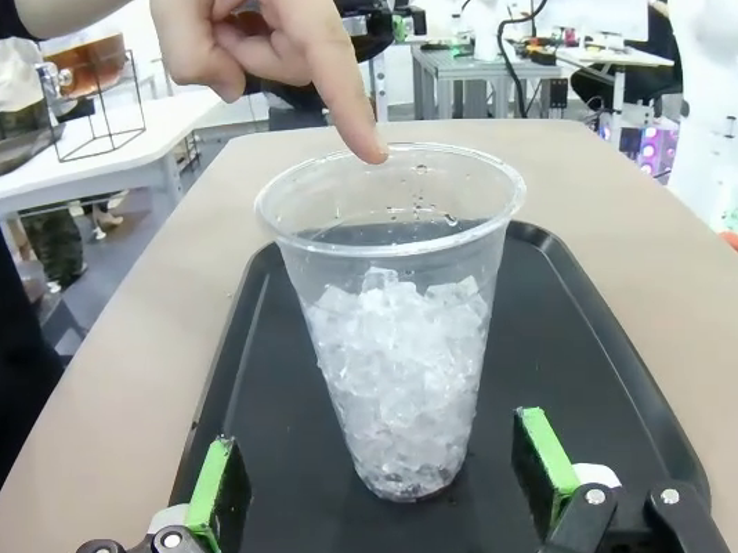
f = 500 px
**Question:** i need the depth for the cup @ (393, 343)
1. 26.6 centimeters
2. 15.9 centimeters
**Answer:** 2

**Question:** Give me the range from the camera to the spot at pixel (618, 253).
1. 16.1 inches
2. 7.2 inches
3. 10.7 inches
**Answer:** 1

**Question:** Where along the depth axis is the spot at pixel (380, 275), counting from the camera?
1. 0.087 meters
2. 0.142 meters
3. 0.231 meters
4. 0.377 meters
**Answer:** 2

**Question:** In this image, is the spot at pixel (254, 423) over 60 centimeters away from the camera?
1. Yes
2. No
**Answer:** 2

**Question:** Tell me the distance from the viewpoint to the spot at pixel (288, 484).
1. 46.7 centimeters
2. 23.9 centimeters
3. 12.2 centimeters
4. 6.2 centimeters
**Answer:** 2

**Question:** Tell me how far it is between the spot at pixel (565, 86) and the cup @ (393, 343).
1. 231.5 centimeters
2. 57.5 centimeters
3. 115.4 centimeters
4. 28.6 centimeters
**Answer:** 1

